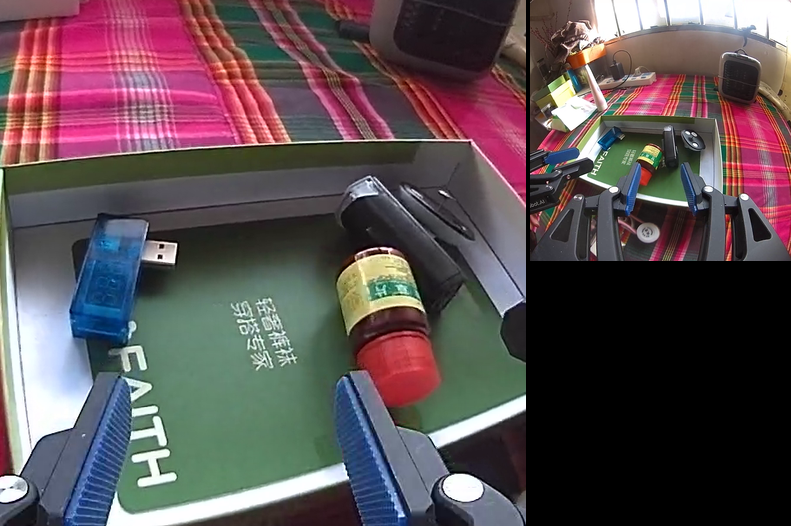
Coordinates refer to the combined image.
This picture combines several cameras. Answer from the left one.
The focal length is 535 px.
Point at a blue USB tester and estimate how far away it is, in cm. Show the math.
Pixel: (110, 273)
Edges: (77, 273), (136, 283)
Span in pixels = √((136 − 77)² + (283 − 273)²) = 60 px
Physical span ≈ 2.3 cm
Depth = focal length × physical span / span in pixels = 535 × 2.3 / 60 = 20.5 cm
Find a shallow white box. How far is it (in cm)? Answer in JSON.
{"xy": [231, 165], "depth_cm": 23.5}
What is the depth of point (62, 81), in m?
0.30
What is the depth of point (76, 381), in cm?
17.9
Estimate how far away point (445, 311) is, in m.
0.23
